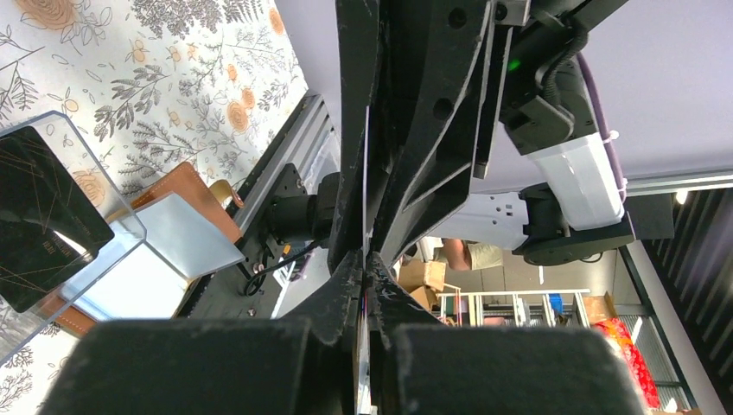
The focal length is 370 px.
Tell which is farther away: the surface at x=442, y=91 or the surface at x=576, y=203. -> surface at x=576, y=203
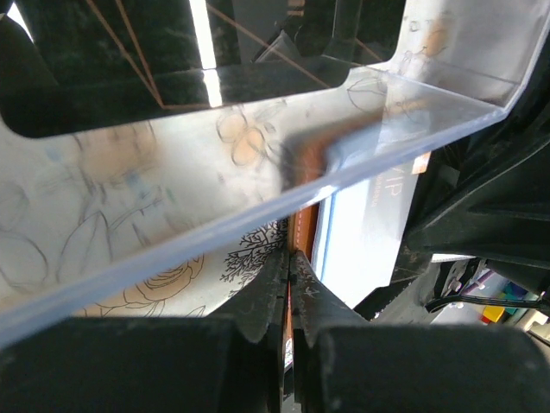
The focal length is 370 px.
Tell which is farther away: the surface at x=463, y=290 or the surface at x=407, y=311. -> surface at x=463, y=290
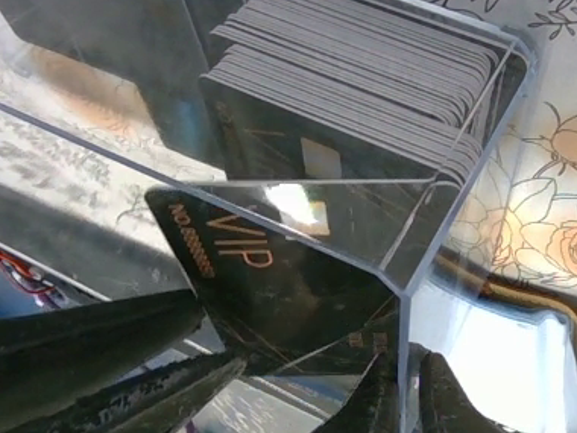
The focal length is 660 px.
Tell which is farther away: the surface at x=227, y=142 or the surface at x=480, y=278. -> surface at x=480, y=278
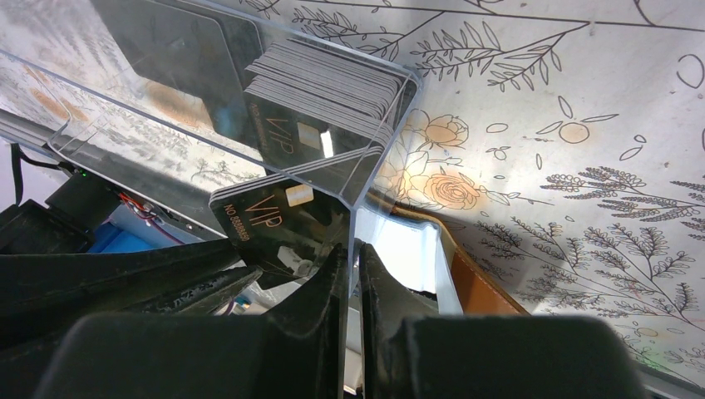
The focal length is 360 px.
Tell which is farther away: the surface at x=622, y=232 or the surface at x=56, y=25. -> surface at x=56, y=25
